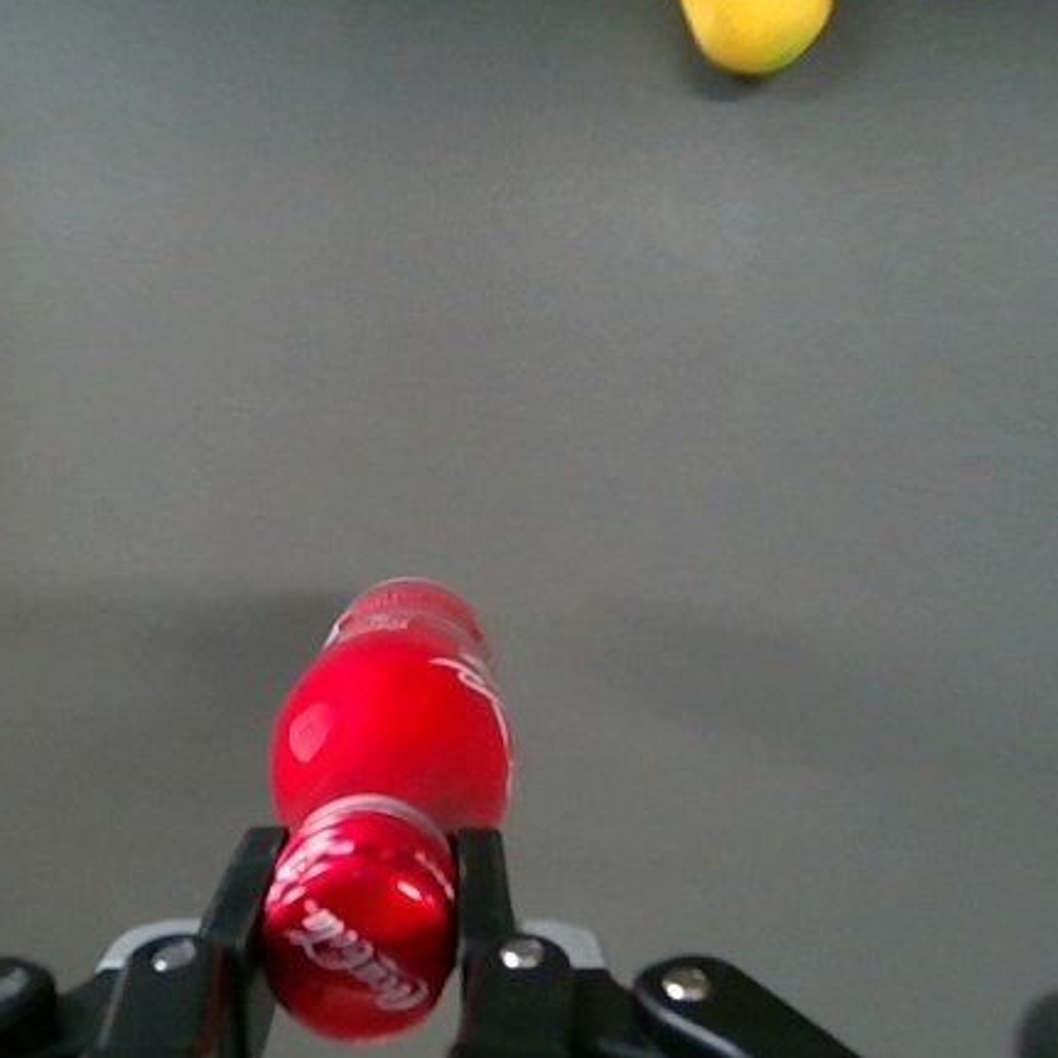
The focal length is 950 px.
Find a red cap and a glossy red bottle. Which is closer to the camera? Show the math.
Red cap: at (362, 899), depth ~ 12.1 cm
Glossy red bottle: at (389, 740), depth ~ 16.8 cm
Comparison: 12.1 < 16.8
Closer to the camera: red cap
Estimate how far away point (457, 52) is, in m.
0.388
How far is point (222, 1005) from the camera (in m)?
0.108
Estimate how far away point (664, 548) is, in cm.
42.2
